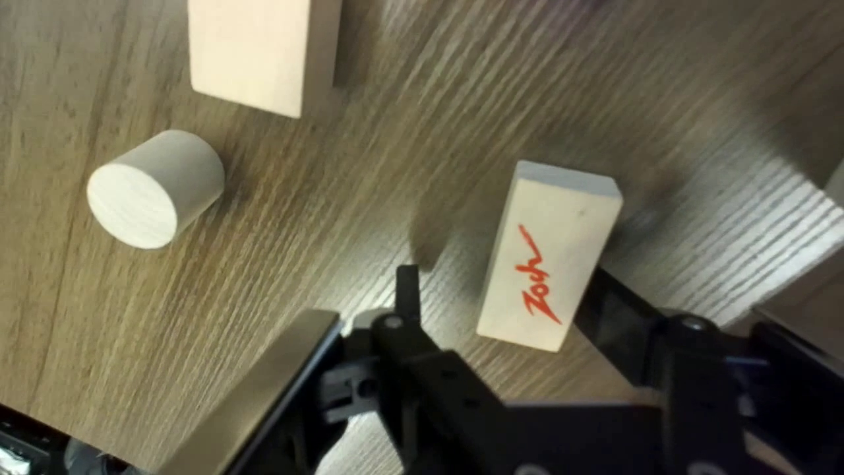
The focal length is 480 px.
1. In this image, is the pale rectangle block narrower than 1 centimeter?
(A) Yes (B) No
B
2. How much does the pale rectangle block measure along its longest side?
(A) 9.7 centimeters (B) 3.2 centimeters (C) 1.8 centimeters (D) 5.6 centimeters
D
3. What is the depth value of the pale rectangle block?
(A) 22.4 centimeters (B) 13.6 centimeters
B
